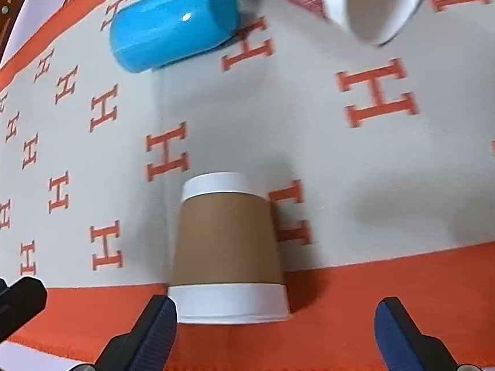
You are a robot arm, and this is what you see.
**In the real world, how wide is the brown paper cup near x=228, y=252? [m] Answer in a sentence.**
Measured across, the brown paper cup near x=228, y=252 comes to 0.065 meters.

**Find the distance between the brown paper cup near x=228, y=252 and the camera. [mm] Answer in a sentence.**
Looking through the camera, the brown paper cup near x=228, y=252 is about 197 millimeters away.

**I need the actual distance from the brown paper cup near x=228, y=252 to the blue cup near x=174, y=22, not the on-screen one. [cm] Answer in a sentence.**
The Euclidean distance from the brown paper cup near x=228, y=252 to the blue cup near x=174, y=22 measures 19.8 centimeters.

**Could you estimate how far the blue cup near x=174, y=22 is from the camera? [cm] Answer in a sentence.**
The blue cup near x=174, y=22 appears at a camera distance of 25.3 centimeters.

